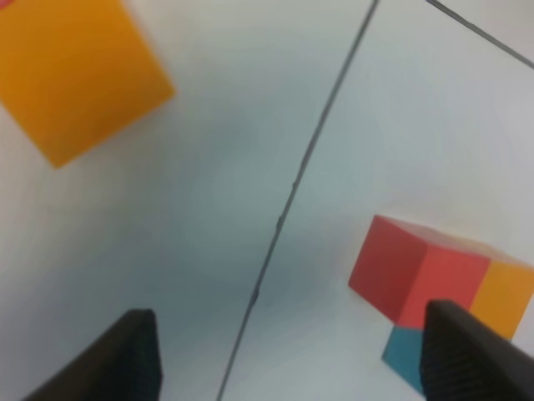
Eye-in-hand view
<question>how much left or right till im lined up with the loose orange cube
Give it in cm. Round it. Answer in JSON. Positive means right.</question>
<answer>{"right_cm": -5}</answer>
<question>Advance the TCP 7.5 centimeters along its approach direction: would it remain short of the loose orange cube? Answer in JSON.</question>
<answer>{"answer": false}</answer>
